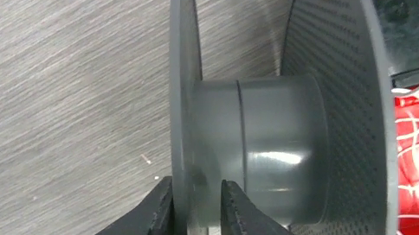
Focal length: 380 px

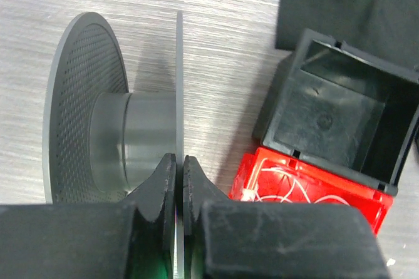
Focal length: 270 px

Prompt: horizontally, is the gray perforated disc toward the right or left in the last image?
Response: left

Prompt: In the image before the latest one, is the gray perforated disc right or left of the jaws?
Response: right

